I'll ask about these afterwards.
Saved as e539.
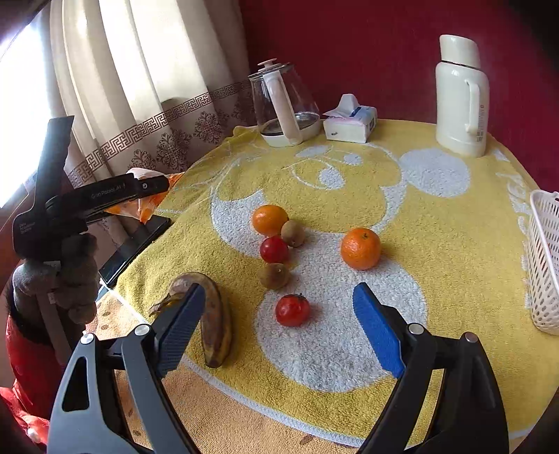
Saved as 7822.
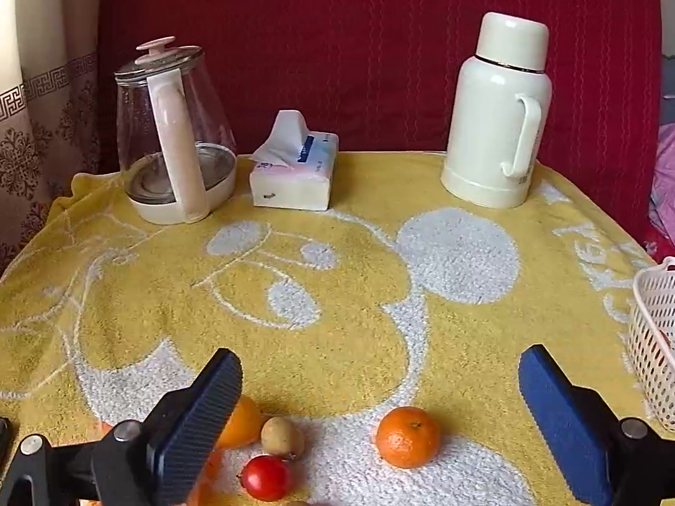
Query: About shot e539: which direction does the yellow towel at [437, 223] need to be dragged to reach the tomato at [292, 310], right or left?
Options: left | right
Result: left
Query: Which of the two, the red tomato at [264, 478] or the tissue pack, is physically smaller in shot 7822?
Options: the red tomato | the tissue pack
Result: the red tomato
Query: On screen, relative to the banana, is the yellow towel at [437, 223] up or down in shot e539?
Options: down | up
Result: up
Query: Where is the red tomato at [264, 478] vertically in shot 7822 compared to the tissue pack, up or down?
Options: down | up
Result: down
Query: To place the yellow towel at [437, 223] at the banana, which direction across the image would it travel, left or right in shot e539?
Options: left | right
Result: left
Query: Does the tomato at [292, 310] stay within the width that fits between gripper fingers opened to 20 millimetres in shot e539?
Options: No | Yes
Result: No
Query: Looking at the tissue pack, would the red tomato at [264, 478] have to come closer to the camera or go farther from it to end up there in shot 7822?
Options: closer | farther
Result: farther
